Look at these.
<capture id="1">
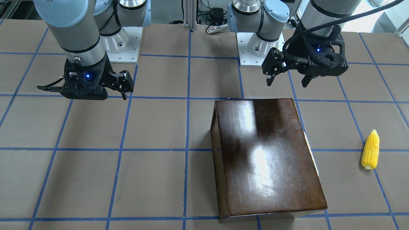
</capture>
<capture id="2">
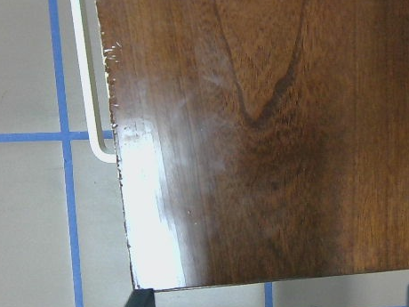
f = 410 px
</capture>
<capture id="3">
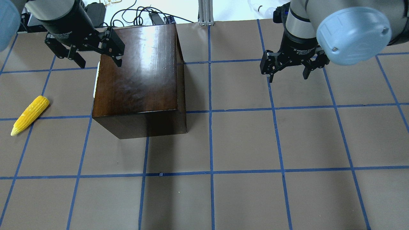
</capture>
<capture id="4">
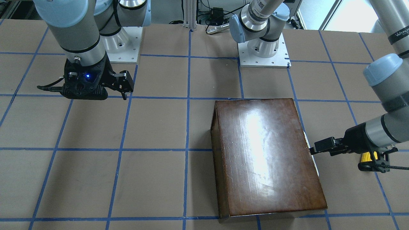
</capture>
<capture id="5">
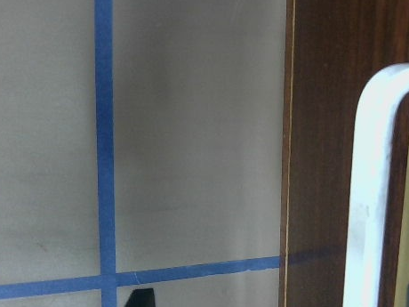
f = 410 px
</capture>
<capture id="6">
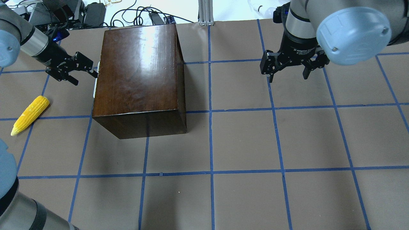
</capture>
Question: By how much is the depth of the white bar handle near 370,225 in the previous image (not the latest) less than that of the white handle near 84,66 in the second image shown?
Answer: 193 mm

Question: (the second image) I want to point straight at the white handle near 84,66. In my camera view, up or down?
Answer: up

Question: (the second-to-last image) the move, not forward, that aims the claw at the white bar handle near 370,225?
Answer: right 32 mm, then up 31 mm

